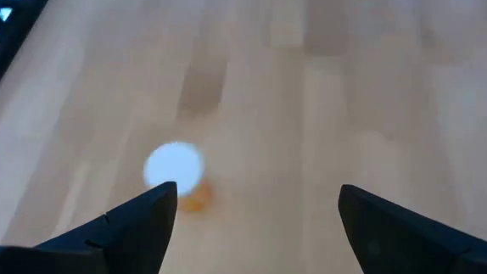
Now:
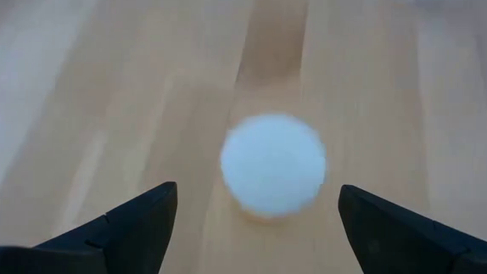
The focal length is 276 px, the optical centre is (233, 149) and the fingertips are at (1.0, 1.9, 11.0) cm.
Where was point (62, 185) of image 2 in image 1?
[57, 204]
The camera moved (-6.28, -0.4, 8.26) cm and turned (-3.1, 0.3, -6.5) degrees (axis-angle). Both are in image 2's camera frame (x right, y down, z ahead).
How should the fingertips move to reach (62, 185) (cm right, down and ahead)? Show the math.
In image 1: (57, 204)
Lens distortion: small, but there's too little parallax to triangulate reliably
Estimated depth: about 18.8 cm
Right of the camera: about -11.8 cm
Down from the camera: about 2.5 cm
Offset = (right, down, depth) - fingertips = (-11.8, 2.5, 18.8) - (1.0, 1.9, 11.0) = (-12.8, 0.6, 7.8) cm
Between the fingers? no
